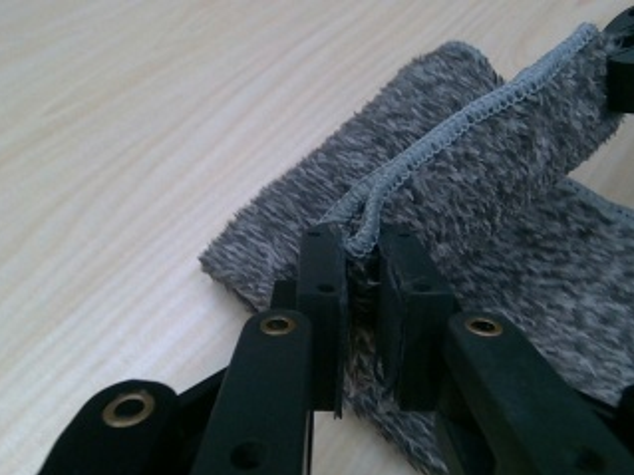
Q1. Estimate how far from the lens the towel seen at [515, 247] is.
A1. 6.7 inches.

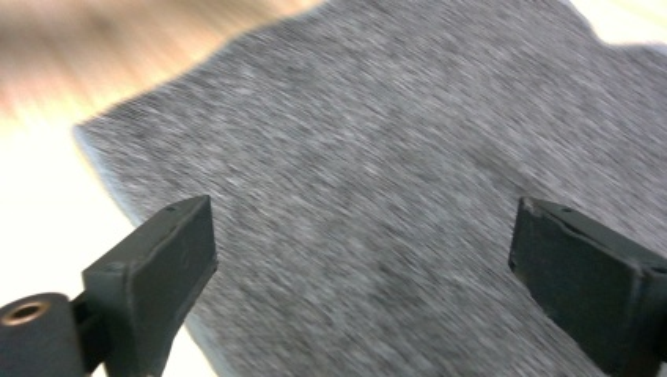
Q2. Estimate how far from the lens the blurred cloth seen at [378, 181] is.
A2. 6.4 inches.

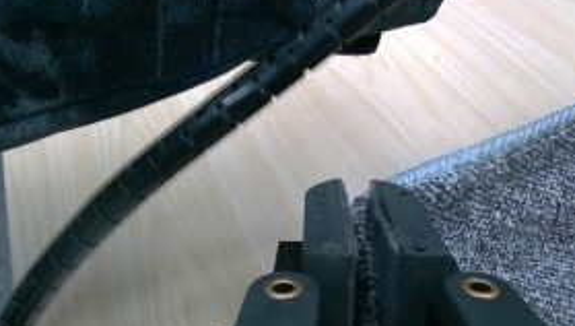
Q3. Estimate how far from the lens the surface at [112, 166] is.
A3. 10.5 inches.

